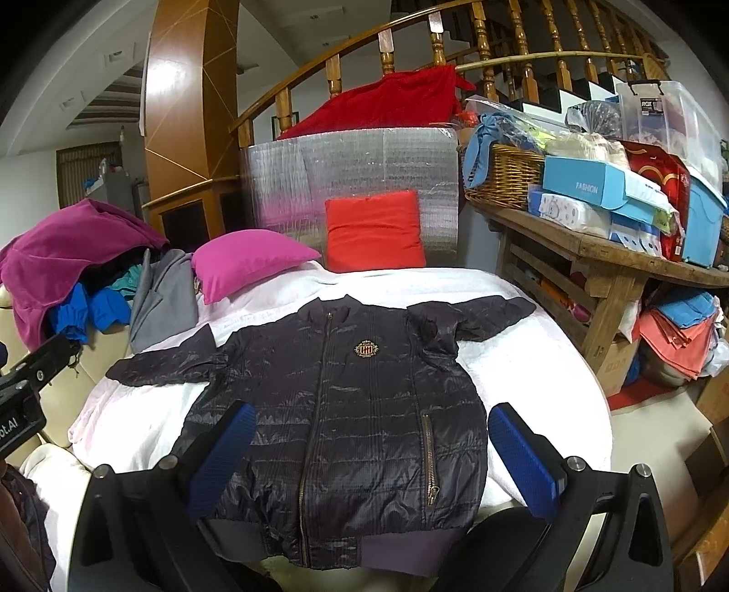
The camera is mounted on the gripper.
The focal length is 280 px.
Checking: how far is point (x=528, y=435) from the wicker basket at (x=506, y=176), in centimeters? Digits only.
Answer: 89.6
How far is the wooden table at (x=606, y=255) to the white blanket at (x=538, y=364), in centimeters? Digits only.
Answer: 30.0
For this image, determine the depth of the wooden table at (x=606, y=255). Measure in centimeters. Digits only.
Answer: 44.3
Please determine how far apart the dark navy quilted jacket at (x=356, y=410) and point (x=365, y=169) are. Measure in centimeters. Digits only.
Answer: 104.5
